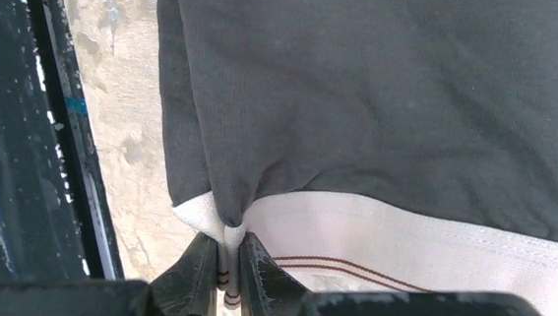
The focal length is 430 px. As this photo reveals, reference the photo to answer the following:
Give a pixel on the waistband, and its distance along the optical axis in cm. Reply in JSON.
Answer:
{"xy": [441, 247], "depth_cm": 17.7}

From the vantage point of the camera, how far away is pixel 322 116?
0.17 m

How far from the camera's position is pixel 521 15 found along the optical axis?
0.14 meters

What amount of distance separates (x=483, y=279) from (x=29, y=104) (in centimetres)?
23.2

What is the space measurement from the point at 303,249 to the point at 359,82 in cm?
7.6

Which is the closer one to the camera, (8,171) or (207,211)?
(207,211)

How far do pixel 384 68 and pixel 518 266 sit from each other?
0.09 metres

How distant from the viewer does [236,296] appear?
135mm

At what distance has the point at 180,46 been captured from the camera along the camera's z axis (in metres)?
0.17

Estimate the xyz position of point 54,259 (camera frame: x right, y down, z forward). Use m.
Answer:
(-0.135, 0.061, 0.247)

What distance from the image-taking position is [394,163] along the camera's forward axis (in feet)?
0.57

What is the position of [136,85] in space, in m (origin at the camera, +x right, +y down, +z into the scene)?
(-0.069, -0.035, 0.199)

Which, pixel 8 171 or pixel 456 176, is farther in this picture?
pixel 8 171

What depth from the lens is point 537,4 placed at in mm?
139

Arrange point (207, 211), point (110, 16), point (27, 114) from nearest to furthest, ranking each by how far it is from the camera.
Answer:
point (207, 211) → point (110, 16) → point (27, 114)

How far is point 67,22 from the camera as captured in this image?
201 millimetres

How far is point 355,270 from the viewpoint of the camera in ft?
0.62

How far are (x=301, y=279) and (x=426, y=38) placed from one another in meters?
0.11
